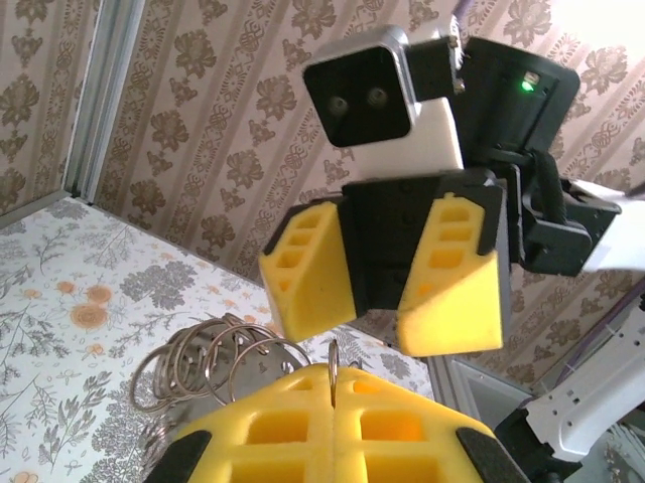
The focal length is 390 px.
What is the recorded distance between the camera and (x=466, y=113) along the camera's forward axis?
8.81 inches

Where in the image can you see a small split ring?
[333,358]

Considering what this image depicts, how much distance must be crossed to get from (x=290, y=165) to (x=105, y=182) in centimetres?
34.8

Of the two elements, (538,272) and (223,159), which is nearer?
(538,272)

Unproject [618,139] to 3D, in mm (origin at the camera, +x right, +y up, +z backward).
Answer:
(470, 165, -624)

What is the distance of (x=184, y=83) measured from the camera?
0.63 m

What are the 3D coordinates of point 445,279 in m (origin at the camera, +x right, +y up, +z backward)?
(0.037, -0.011, -0.121)

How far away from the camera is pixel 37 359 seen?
40.8 centimetres

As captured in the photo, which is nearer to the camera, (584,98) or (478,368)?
(584,98)

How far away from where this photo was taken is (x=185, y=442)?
0.06 meters

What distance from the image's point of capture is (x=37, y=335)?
430 mm

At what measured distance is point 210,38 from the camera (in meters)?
0.60

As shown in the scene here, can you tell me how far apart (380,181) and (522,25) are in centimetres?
54.4

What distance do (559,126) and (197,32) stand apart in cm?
55.8

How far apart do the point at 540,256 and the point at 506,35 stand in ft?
1.54

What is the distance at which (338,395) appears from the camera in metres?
0.07

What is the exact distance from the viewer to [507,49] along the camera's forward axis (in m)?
0.20

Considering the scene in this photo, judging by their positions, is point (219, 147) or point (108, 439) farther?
point (219, 147)
